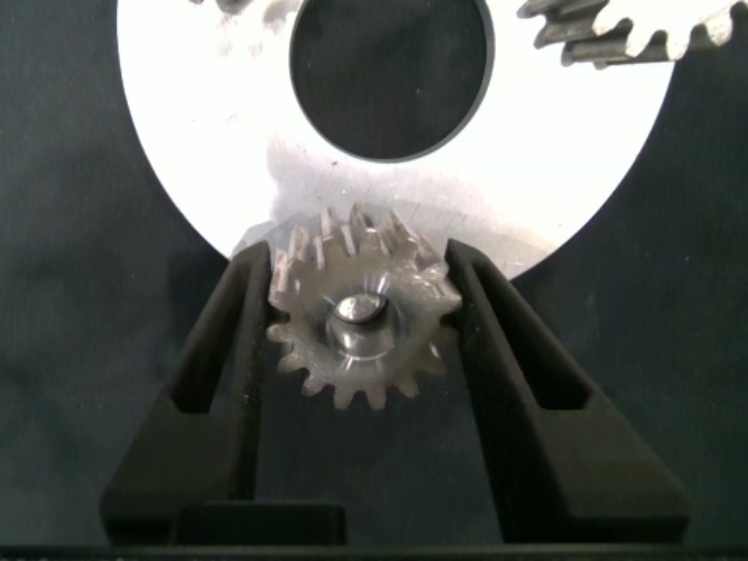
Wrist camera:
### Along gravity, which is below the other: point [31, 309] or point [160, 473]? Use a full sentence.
Of point [31, 309] and point [160, 473], point [31, 309] is lower.

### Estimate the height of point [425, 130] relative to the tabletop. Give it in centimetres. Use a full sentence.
Point [425, 130] is 0.0 centimeters above the tabletop.

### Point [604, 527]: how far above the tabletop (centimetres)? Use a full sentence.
Relative to the tabletop, the height of point [604, 527] is 9.4 centimeters.

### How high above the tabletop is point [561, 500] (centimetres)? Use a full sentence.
Measured up from the tabletop, point [561, 500] is at 9.2 centimeters.

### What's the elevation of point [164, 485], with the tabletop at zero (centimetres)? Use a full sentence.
Measured up from the tabletop, point [164, 485] is at 9.3 centimeters.

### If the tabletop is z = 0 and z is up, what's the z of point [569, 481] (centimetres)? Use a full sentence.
Measured up from the tabletop, point [569, 481] is at 8.9 centimeters.

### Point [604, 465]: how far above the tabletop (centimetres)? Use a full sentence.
Point [604, 465] is 8.7 centimeters above the tabletop.

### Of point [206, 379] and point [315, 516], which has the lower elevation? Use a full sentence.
The one that's lower is point [206, 379].

